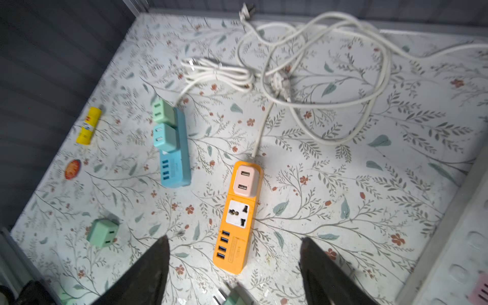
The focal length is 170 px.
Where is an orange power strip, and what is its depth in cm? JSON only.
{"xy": [231, 251], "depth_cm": 26.3}
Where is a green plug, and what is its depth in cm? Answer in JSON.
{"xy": [102, 233], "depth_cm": 34.1}
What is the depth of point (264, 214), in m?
0.292
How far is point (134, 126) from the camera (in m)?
0.434
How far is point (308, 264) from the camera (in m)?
0.087
